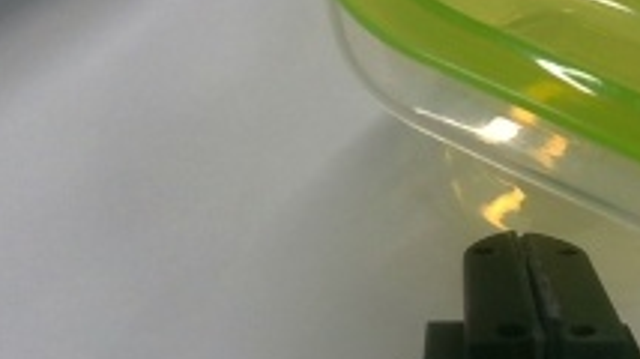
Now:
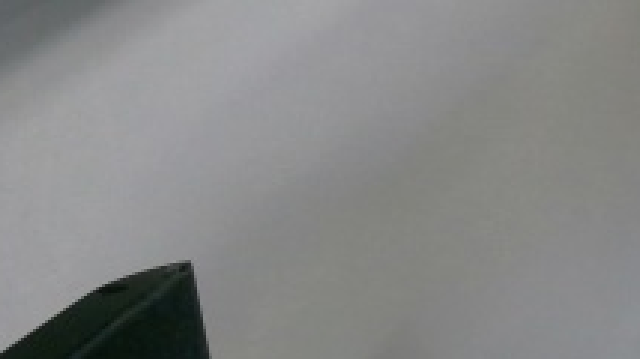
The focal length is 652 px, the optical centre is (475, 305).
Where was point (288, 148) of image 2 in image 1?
[106, 356]
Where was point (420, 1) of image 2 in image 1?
[297, 129]
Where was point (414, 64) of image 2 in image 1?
[285, 226]
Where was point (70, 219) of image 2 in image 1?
out of view
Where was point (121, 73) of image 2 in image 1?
out of view
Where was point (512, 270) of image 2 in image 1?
out of view
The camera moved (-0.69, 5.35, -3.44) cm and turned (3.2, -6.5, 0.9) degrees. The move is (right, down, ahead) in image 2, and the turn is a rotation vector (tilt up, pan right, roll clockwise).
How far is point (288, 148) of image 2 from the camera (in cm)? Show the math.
Match in image 1: (106, 356)
Lens distortion: small
Corrected for the turn = (106, 356) rotated by (-3.2, 6.5, -0.9) degrees = (197, 394)
Disparity in y = 394 - 148 = 246 px
Pixels from centre = 394 - 305 = 89 px
Depth = (focal length * move down - pixels from centre * move ahead) / disparity = (652 * 5.35 - 89 * (-3.44)) / 246 = (3488.2 - (-306.16)) / 246 = 3794.36 / 246 = 15.4 cm
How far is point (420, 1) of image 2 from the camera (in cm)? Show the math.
Match in image 1: (297, 129)
Lens distortion: small
Corrected for the turn = (297, 129) rotated by (-3.2, 6.5, -0.9) degrees = (374, 173)
Disparity in y = 173 - 1 = 172 px
Pixels from centre = 173 - 305 = -132 px
Depth = (focal length * move down - pixels from centre * move ahead) / disparity = (652 * 5.35 - (-132) * (-3.44)) / 172 = (3488.2 - 454.08) / 172 = 3034.12 / 172 = 17.6 cm
